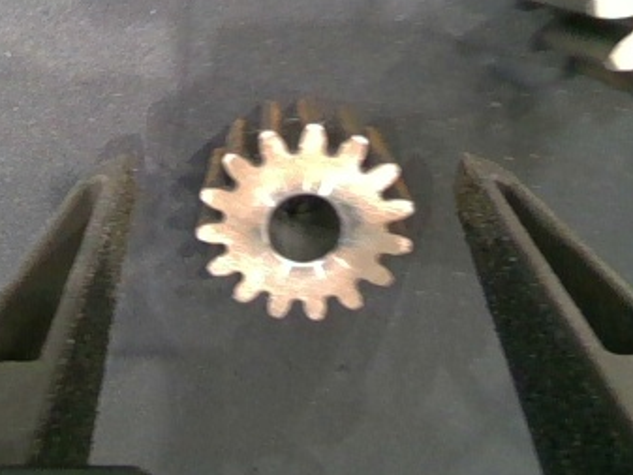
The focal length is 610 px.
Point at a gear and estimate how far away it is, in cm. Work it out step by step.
Location: (307, 198)
Opposite edges: (204, 188), (402, 253)
Span in pixels = sqrt((402 - 204)**2 + (253 - 188)**2) = 208 px
Actual span ~ 3.9 cm
Distance = focal length * actual span / span in pixels = 610 * 3.9 / 208 = 11.4 cm
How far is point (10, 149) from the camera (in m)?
0.140
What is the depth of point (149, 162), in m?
0.140
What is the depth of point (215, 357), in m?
0.161
